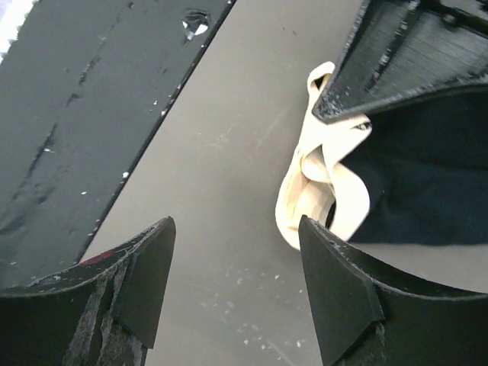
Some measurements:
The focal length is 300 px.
<question>teleop check: sideways distance from claw to the black fabric located at (421, 163)?</question>
<answer>13.5 centimetres right</answer>
<question>If we only count the gripper's forward direction, how far is the black fabric located at (421, 163) from the fingertips?</question>
<answer>Roughly 7.2 centimetres</answer>
